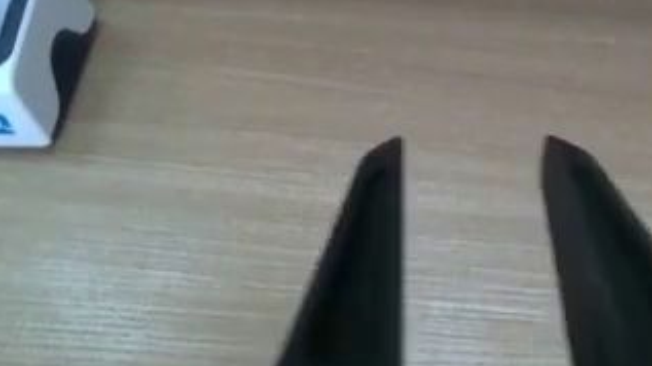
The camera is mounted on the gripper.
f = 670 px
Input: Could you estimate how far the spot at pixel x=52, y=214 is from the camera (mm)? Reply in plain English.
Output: Approximately 404mm.
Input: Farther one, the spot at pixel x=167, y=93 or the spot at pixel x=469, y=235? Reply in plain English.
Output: The farther one is the spot at pixel x=167, y=93.
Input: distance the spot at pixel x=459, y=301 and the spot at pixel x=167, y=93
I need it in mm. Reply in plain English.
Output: About 227mm, straight-line.
